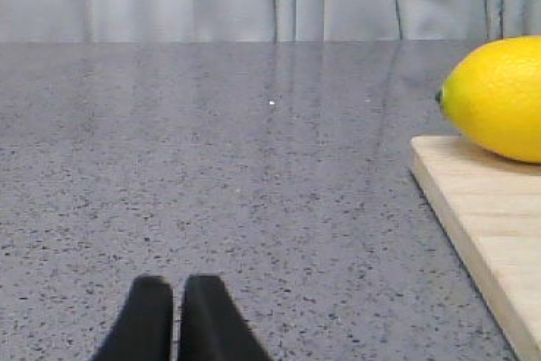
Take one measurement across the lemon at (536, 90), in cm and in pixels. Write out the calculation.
Physical size ≈ 6.3 cm
Edge pixels: (536, 35), (536, 163)
Size in pixels = 163 - 35 = 128 px
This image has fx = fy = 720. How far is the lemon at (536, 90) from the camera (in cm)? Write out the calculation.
Depth = focal length × physical size / size in pixels = 720 × 6.3 / 128 = 35.4 cm
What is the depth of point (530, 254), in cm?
28.9
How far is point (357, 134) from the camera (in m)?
0.476
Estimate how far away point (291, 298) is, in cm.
29.6
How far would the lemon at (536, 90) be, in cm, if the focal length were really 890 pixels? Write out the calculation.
Depth = focal length × physical size / size in pixels = 890 × 6.3 / 128 = 43.8 cm
